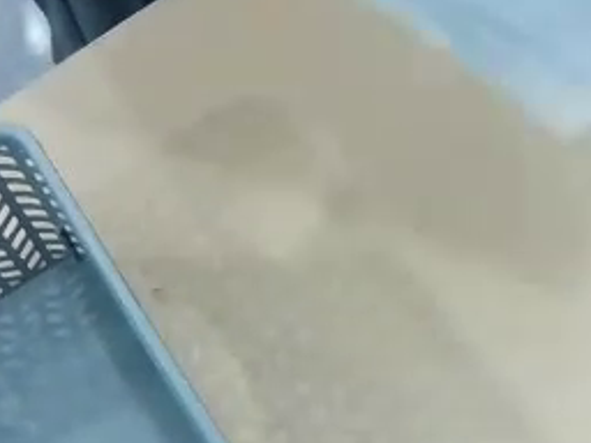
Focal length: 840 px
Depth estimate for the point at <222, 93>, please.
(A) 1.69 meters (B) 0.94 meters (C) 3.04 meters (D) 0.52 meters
(D) 0.52 meters
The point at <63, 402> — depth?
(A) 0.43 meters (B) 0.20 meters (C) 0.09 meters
(A) 0.43 meters
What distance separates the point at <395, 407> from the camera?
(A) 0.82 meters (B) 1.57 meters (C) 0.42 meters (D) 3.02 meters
(C) 0.42 meters
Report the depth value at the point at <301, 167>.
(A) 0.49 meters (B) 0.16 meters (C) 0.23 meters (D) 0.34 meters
(A) 0.49 meters
